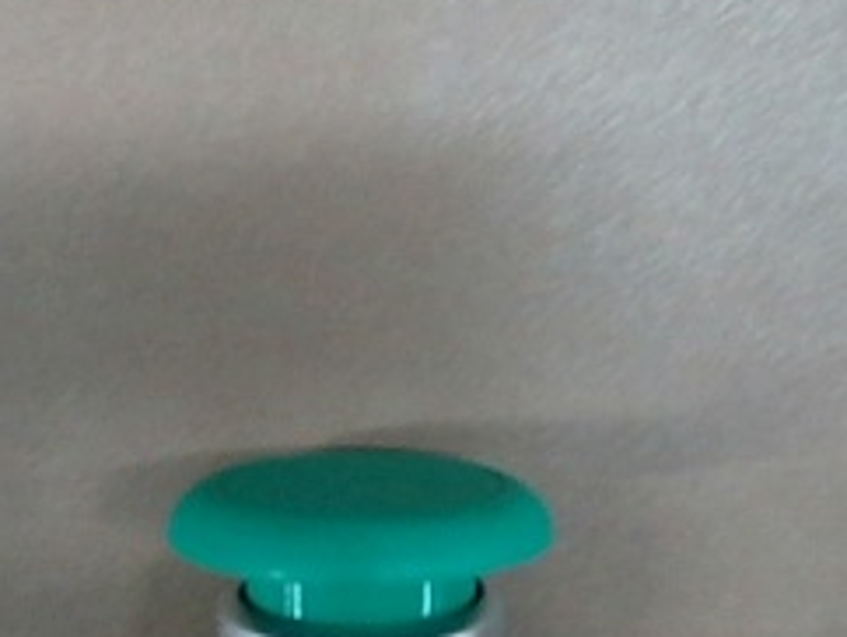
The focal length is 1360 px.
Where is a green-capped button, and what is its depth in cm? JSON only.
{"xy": [358, 547], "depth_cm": 12.5}
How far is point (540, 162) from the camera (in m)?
0.158
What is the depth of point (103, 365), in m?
0.159
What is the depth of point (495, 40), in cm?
15.6
